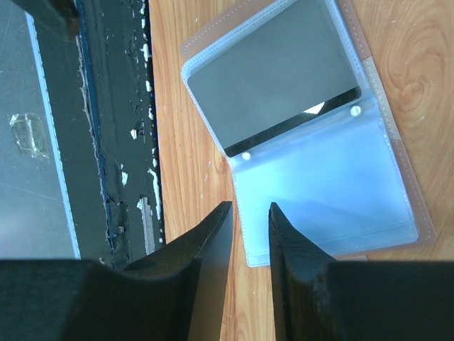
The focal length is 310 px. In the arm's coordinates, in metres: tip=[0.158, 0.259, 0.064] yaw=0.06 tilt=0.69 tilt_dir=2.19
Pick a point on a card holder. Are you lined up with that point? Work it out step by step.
Card holder: at (281, 77)
Where the gripper would land if lowered vertically: (276, 184)
Error right in the image ≈ 0.004 m
Error up in the image ≈ 0.061 m
Image right, in the arm's axes = (cos(yaw), sin(yaw)) = (cos(0.06), sin(0.06)) = (0.998, 0.060)
Image up, in the arm's axes = (-sin(yaw), cos(yaw)) = (-0.060, 0.998)
Move = error right * image right + error up * image up = 0.004 * (0.998, 0.060) + 0.061 * (-0.060, 0.998) = (0.000, 0.061) m
Goal = tip + move = (0.158, 0.259) + (0.000, 0.061) = (0.158, 0.320) m
Length of the move = sqrt(0.000^2 + 0.061^2) = 0.061 m
Lined up (within 0.02 m)? 0.061 >= 0.02, so no
